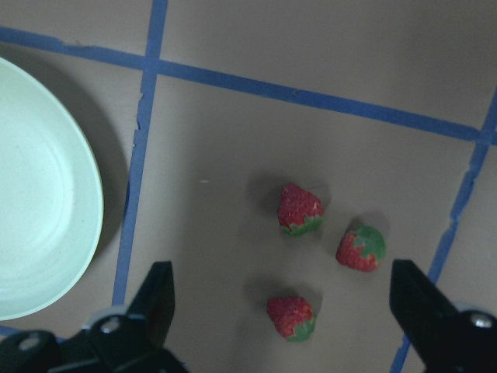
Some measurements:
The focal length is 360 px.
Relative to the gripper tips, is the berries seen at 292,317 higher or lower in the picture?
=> lower
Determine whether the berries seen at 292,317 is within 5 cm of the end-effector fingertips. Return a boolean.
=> false
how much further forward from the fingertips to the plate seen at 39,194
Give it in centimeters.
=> 10.7
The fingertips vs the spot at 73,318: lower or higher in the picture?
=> higher
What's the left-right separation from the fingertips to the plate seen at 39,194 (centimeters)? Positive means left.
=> 17.2
